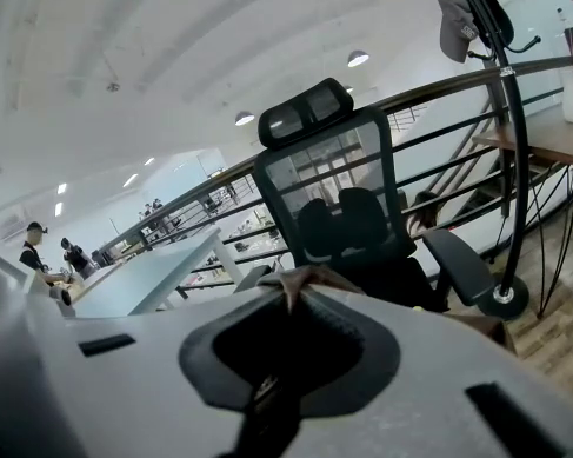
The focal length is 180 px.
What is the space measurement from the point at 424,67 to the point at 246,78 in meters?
3.925

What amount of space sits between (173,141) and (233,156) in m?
2.053

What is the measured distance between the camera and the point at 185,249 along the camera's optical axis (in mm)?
871

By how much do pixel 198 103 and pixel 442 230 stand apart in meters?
5.174

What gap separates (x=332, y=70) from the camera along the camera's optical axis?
326.5cm

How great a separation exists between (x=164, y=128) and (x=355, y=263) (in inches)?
181.11

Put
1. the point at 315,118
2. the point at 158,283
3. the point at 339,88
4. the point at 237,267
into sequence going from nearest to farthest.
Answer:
the point at 339,88, the point at 315,118, the point at 158,283, the point at 237,267

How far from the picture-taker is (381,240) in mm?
583

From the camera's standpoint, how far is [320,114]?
0.517 metres

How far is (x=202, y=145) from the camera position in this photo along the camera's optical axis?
4.495 meters

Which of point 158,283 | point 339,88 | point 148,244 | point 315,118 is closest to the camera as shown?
point 339,88

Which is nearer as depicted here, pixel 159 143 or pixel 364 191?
pixel 364 191

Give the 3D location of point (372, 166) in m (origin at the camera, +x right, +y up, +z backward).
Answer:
(0.281, 0.197, -0.516)

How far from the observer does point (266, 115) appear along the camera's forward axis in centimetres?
57.7

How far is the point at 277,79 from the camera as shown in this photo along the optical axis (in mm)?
3471

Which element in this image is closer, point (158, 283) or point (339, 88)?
point (339, 88)

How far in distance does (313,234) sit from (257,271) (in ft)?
0.801

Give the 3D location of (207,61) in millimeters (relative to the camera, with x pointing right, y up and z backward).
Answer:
(-1648, 3257, -2436)

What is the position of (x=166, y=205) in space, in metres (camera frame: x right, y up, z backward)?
(-0.870, 0.145, -1.146)

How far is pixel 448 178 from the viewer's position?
1.842 meters

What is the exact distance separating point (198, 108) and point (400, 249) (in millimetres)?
5132

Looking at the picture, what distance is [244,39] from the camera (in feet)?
7.215

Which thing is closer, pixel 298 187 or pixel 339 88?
pixel 339 88
